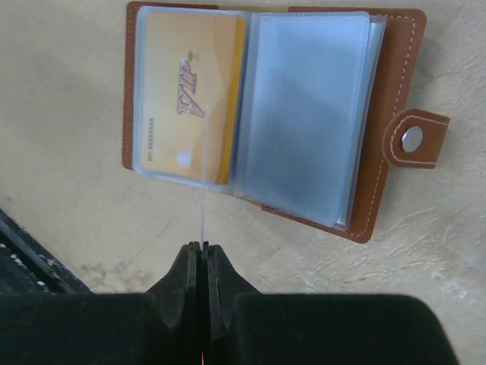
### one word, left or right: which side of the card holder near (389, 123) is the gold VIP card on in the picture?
left

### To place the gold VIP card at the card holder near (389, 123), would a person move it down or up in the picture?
down

